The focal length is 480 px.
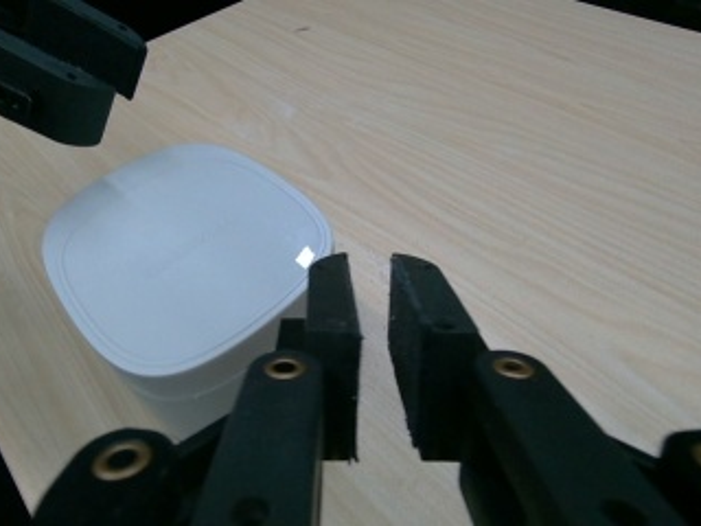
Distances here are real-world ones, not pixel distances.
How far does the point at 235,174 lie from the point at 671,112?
35.3cm

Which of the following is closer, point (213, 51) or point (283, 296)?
point (283, 296)

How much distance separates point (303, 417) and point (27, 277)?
0.955 ft

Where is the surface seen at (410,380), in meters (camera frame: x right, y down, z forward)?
(0.011, 0.021, 0.085)

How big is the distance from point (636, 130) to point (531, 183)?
0.102 m

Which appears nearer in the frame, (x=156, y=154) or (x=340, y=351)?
(x=340, y=351)

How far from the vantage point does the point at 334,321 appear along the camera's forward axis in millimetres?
78

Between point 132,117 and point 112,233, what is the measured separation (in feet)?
0.952

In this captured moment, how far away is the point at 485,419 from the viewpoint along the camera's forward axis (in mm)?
68

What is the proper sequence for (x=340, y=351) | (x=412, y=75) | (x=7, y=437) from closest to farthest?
(x=340, y=351)
(x=7, y=437)
(x=412, y=75)

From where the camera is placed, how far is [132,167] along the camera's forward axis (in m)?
0.163

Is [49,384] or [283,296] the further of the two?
[49,384]

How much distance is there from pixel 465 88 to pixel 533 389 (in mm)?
368

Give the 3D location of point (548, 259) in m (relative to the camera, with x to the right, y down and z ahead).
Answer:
(0.112, -0.002, 0.276)

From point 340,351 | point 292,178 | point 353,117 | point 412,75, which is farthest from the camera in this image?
point 412,75

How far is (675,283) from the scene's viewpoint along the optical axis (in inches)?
10.37

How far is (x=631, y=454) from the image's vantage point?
64mm

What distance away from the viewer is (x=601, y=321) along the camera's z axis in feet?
0.818

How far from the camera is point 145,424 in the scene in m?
0.220

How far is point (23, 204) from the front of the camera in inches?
12.65

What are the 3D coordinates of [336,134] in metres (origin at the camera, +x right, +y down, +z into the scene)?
(-0.011, -0.097, 0.359)

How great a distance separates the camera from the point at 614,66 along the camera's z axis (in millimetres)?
406

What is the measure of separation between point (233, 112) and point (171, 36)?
0.172 meters
